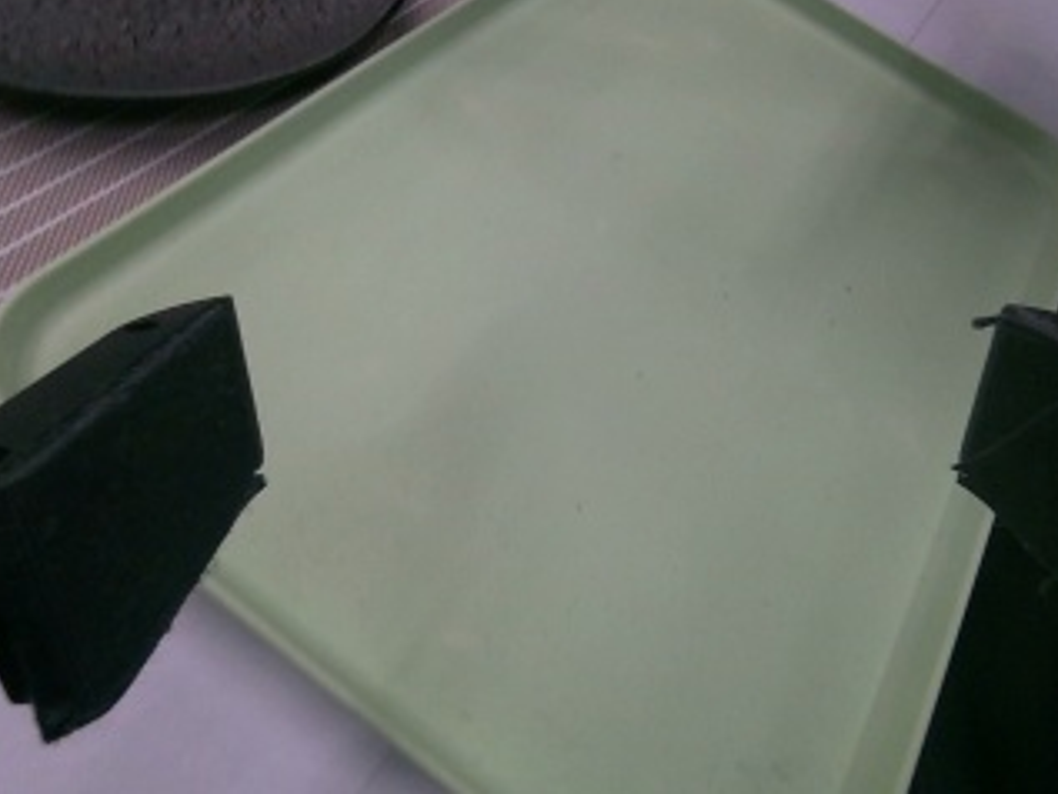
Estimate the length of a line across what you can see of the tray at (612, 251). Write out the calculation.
Actual span ≈ 28.2 cm
Edges: (111, 233), (963, 494)
Apparent span = sqrt((963 - 111)^2 + (494 - 233)^2) = 891 px
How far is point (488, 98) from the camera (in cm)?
28.6
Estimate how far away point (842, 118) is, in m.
0.334
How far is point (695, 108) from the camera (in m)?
0.312
